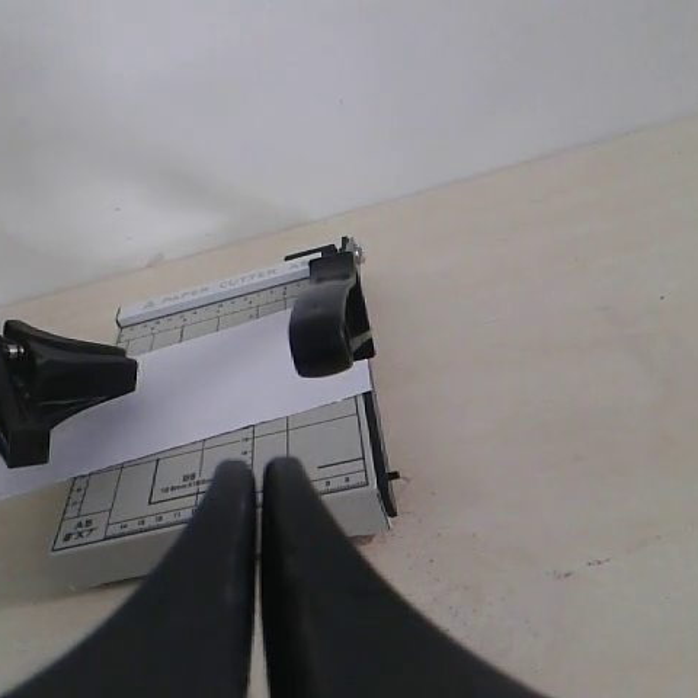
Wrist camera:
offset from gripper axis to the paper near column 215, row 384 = 2 cm left / 12 cm down.
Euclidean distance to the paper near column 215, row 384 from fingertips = 33 cm.
